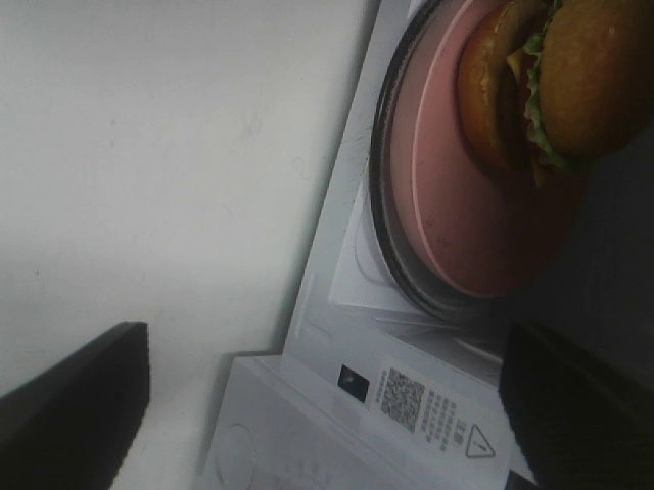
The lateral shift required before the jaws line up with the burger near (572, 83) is 5.3 in right.
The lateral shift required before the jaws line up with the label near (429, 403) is 1.6 in right.
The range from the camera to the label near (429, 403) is 8.0 in.
